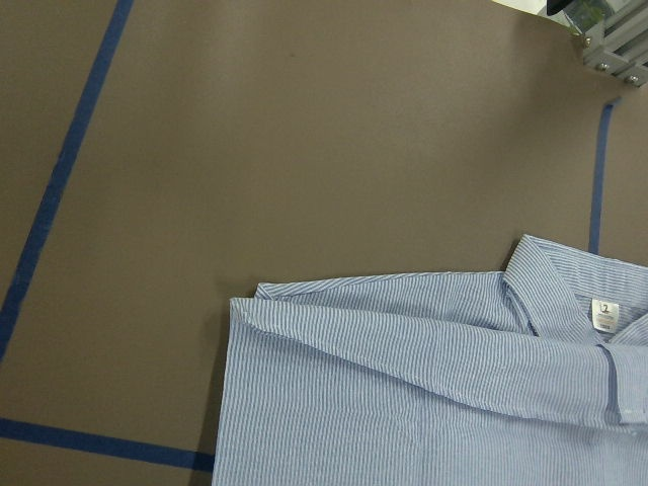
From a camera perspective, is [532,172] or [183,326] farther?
[532,172]

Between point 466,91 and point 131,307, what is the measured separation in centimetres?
30.0

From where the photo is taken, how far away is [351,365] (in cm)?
31.9

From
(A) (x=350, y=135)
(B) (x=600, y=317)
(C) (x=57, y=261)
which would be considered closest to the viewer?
(C) (x=57, y=261)

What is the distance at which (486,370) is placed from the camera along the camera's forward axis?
1.114 ft

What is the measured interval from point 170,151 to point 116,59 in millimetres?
72

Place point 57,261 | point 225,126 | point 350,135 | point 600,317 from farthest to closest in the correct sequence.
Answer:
point 600,317
point 350,135
point 225,126
point 57,261

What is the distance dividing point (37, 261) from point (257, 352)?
0.142 m

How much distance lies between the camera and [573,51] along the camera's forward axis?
16.51 inches

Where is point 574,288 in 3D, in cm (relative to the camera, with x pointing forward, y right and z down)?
(37.3, 19.8, 3.4)

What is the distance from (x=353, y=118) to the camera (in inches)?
13.84

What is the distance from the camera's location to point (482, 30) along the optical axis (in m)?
0.398

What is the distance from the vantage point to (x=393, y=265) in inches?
13.34

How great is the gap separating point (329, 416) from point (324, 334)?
0.054m

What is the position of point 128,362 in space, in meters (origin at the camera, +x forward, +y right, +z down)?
(0.283, -0.118, 0.070)

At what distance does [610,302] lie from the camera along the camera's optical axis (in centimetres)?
37.9

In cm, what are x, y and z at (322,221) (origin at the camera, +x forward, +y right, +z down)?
(33.0, -0.1, -1.7)

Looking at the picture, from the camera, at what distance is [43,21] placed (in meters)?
0.305

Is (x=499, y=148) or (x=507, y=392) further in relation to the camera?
(x=499, y=148)

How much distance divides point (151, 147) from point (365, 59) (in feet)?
0.570

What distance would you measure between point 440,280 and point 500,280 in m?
0.051

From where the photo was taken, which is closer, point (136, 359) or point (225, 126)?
point (136, 359)

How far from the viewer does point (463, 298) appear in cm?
34.8
